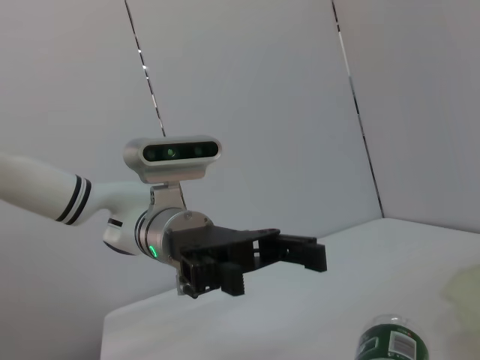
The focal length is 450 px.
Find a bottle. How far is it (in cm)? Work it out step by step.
Location: (391, 337)
Edge pixels: (361, 337), (424, 337)
Size in pixels = 424 − 361 = 63 px
Physical size ≈ 5.2 cm
Depth = focal length × physical size / size in pixels = 450 × 5.2 / 63 = 37.1 cm
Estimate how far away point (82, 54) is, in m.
0.807
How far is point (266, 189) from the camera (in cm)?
90.6
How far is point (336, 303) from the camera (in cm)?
60.2
